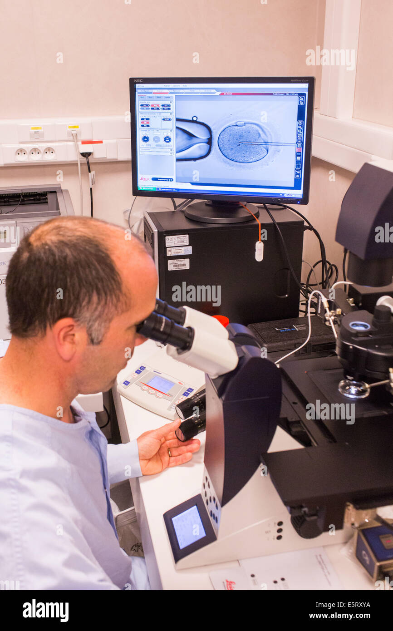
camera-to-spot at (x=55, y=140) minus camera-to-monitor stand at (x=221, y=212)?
~0.30 metres.
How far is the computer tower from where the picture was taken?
~1.93 metres.
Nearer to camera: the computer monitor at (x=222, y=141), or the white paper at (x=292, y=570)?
The white paper.
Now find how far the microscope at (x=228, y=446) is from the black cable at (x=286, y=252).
~0.75 metres.
